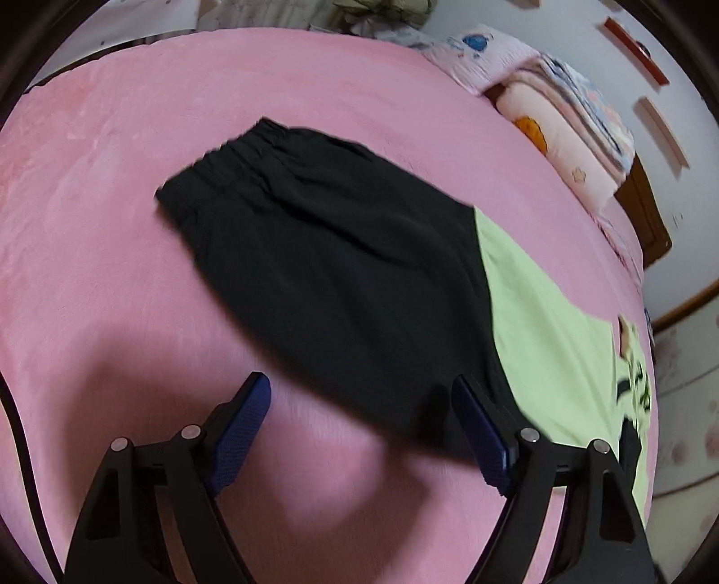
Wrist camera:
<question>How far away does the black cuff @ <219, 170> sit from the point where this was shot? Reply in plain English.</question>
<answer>Around 12.5 centimetres.</answer>
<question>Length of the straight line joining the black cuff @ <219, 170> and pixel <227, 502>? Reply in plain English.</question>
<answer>Estimated: 15.7 centimetres.</answer>
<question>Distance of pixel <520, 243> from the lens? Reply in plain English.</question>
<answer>It's about 26.8 centimetres away.</answer>
